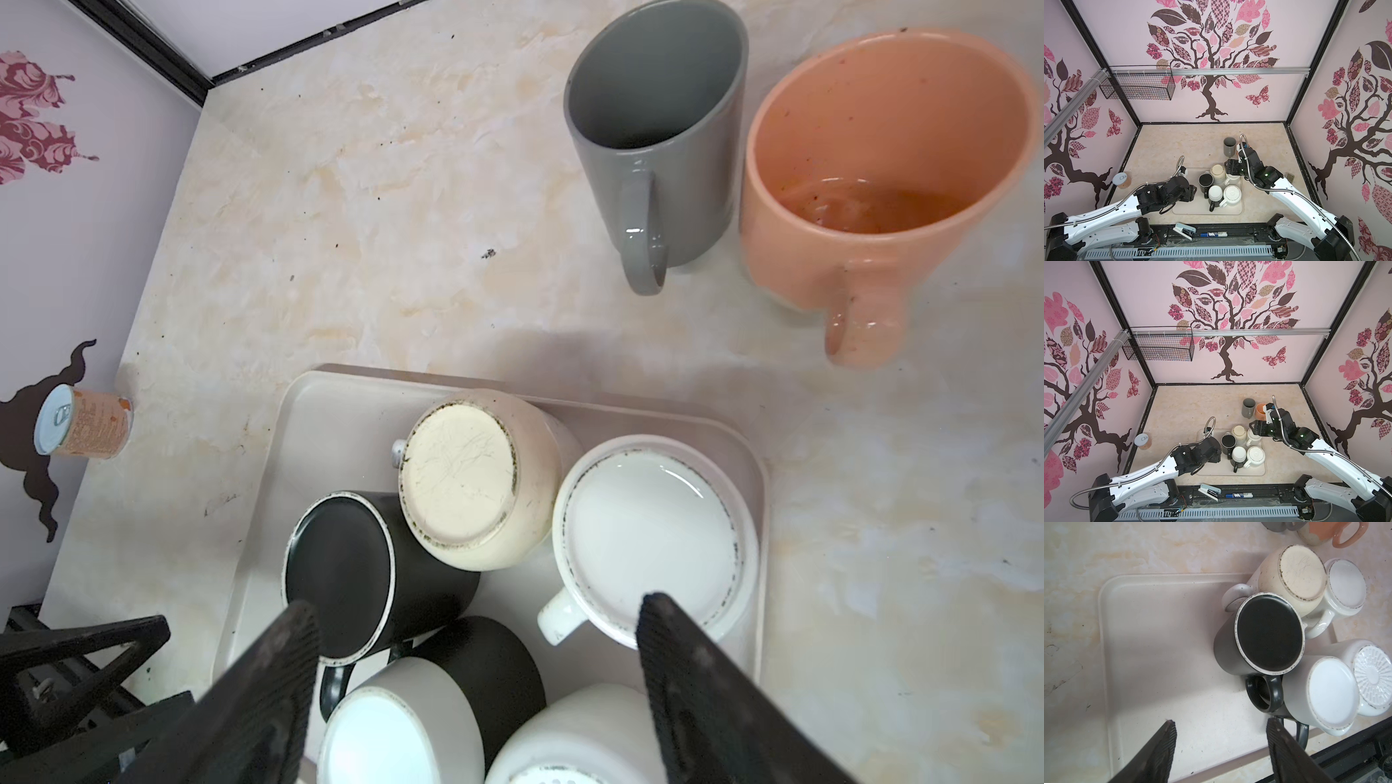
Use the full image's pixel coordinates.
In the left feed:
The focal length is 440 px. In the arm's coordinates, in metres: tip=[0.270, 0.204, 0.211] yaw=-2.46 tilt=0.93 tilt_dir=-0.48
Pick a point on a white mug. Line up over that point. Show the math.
White mug: at (651, 533)
Spot straight below the gripper: (596, 580)
Offset right in the picture ≈ 0.024 m
Offset up in the picture ≈ 0.017 m
Picture right, in the arm's axes = (cos(yaw), sin(yaw)) = (cos(-2.46), sin(-2.46)) = (-0.777, -0.630)
Picture up, in the arm's axes = (-sin(yaw), cos(yaw)) = (0.630, -0.777)
Move = offset right × picture right + offset up × picture up = 0.024 × (-0.777, -0.630) + 0.017 × (0.630, -0.777) = (-0.008, -0.028) m
Goal = tip + move = (0.270, 0.204) + (-0.008, -0.028) = (0.262, 0.176) m
Length of the move = √((-0.008)² + (-0.028)²) = 0.029 m
Lined up before moving (within 0.02 m)? 0.029 ≥ 0.02, so no
